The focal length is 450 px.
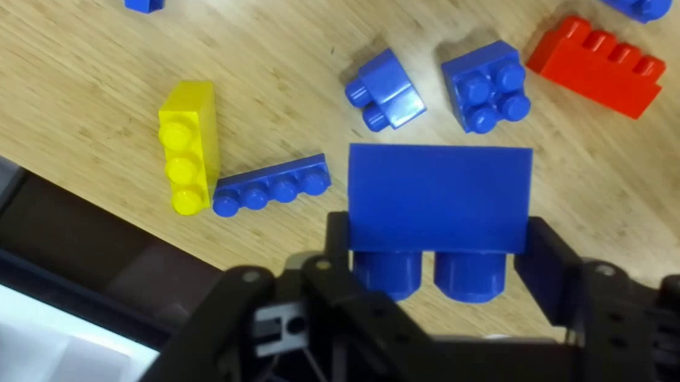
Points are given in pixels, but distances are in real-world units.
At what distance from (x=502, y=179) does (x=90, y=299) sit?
22.61 inches

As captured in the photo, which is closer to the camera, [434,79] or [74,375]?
[434,79]

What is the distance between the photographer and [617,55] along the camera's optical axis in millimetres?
419

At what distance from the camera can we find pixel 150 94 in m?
0.439

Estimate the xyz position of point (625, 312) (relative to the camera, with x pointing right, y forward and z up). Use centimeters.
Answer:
(6.1, 9.4, -2.6)

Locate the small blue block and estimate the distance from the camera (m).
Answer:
(440, 197), 0.146 m

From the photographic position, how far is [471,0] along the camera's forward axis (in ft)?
1.335

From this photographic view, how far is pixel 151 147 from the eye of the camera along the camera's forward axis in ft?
1.548

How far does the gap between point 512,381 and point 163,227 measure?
1.660 ft

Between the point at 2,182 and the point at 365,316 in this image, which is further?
the point at 2,182

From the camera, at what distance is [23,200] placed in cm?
80.3

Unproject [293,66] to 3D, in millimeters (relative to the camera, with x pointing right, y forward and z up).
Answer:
(-44, 431, 120)

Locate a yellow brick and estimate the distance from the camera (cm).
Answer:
(187, 148), 37.9 cm

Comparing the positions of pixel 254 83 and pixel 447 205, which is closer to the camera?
pixel 447 205

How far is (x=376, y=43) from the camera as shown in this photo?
0.423 m

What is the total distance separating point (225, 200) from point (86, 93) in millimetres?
163

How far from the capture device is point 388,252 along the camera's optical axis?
0.152 meters

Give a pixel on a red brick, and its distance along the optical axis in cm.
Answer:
[599,72], 42.4 cm

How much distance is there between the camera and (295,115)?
18.10 inches

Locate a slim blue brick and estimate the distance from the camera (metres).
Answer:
[272, 182], 0.478 metres

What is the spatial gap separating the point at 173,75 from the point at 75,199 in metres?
0.502
